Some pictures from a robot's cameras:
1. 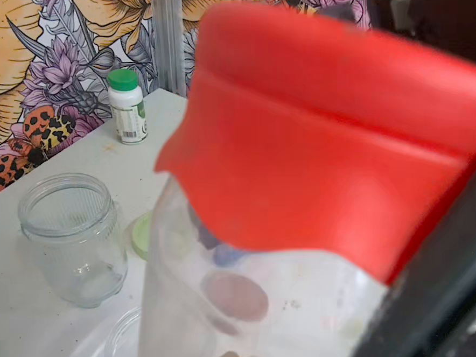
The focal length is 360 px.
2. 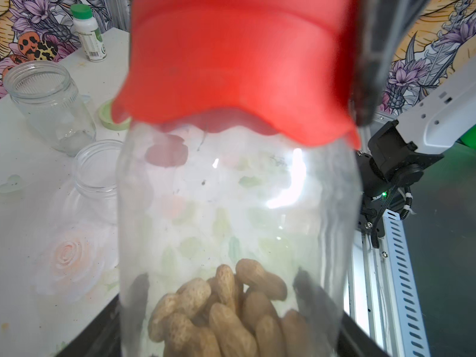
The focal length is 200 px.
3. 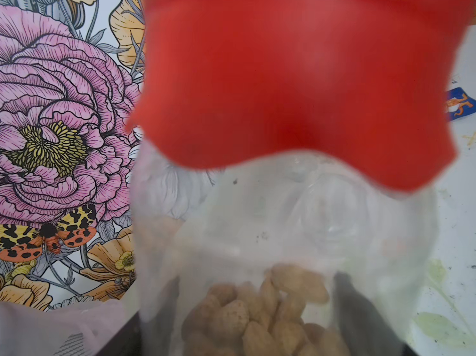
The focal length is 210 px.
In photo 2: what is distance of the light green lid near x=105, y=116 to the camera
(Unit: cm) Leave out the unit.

41.5

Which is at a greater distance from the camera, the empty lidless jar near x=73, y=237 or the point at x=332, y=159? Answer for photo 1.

empty lidless jar near x=73, y=237

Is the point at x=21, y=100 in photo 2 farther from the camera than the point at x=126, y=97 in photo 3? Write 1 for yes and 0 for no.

0

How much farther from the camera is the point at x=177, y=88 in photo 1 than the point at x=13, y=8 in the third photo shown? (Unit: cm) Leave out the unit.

53.3

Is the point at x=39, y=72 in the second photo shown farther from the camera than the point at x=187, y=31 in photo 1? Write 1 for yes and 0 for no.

0

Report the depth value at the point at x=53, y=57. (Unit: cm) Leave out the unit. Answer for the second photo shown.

47.0

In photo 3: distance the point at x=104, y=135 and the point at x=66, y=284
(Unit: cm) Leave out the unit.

30.2

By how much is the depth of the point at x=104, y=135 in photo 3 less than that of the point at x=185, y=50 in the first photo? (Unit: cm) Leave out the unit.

37.9

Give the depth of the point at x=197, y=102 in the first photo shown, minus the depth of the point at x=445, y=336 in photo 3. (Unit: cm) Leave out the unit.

-15.0

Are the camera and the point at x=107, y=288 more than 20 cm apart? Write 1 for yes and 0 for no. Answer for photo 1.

1

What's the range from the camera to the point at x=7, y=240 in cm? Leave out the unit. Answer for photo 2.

26.8

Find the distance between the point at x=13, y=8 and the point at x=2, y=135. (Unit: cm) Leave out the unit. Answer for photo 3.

16.9

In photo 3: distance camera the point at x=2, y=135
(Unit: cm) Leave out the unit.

36.0

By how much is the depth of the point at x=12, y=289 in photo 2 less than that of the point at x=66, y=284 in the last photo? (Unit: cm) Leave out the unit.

23.7

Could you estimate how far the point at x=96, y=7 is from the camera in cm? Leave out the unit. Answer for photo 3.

36.3

